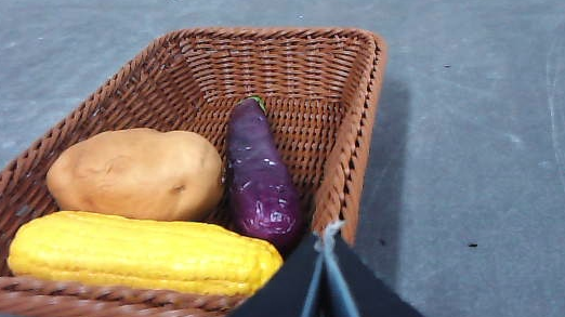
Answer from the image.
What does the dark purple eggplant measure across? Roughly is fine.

4 cm

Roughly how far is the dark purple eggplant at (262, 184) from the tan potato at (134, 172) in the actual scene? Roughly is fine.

6 cm

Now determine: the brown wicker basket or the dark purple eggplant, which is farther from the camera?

the brown wicker basket

